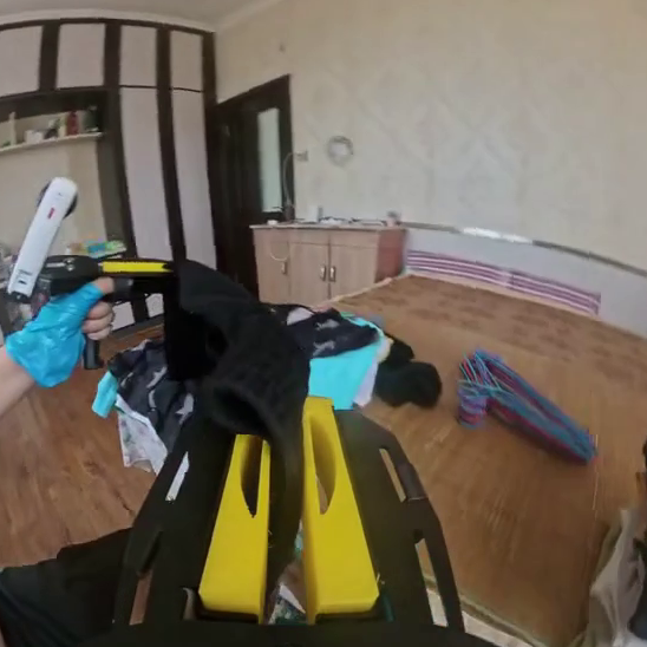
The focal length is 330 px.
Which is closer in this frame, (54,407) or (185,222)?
(54,407)

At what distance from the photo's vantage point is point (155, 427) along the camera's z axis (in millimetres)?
734

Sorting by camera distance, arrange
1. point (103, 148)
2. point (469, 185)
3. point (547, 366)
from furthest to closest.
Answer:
point (103, 148), point (469, 185), point (547, 366)

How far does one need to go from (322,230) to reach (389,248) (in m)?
0.53

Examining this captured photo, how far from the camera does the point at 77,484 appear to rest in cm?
126.5

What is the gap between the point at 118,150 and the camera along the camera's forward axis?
2862mm

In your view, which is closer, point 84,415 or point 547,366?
point 547,366

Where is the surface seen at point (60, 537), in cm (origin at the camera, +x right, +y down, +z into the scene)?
(-117.9, 89.0, 95.1)

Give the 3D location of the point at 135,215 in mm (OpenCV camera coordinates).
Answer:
(-1960, -1252, 3172)

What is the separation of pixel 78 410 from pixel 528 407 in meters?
2.62

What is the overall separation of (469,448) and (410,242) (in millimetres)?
2246

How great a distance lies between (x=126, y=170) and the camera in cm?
298.8

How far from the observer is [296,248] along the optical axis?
283.4 cm

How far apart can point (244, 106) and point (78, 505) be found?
4.11m

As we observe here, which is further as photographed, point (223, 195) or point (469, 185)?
point (223, 195)

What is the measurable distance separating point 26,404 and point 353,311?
2660 mm

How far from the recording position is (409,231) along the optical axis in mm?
2682

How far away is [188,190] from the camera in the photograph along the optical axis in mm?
3589

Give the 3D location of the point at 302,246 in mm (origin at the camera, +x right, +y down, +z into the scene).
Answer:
(-166, -655, 2794)

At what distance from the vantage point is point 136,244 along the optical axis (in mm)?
3245

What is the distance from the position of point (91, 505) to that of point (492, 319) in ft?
7.41

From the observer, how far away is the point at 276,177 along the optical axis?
3429 millimetres

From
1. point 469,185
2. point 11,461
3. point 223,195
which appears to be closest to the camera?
point 11,461
